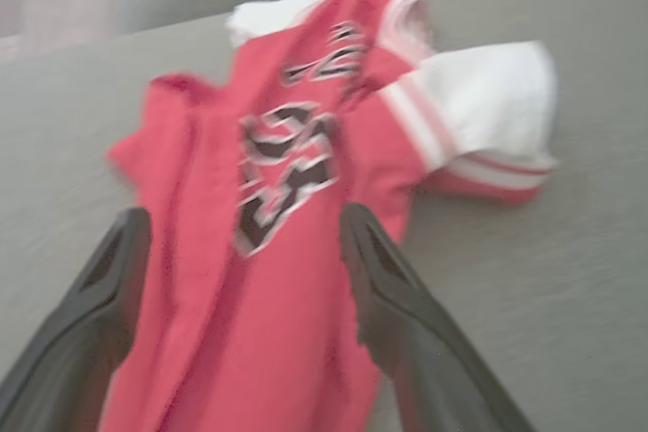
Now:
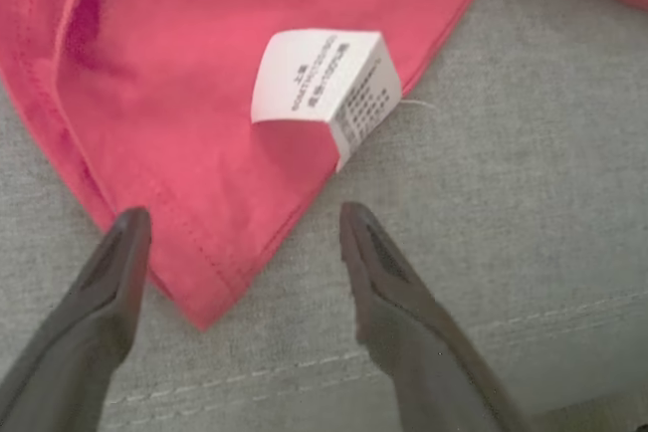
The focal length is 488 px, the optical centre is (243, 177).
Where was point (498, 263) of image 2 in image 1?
out of view
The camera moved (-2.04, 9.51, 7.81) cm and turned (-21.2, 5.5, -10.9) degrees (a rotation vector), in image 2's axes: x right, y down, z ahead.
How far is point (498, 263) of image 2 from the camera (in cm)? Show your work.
Match in image 1: out of view, so can't triangulate
Depth by eye: about 14.3 cm
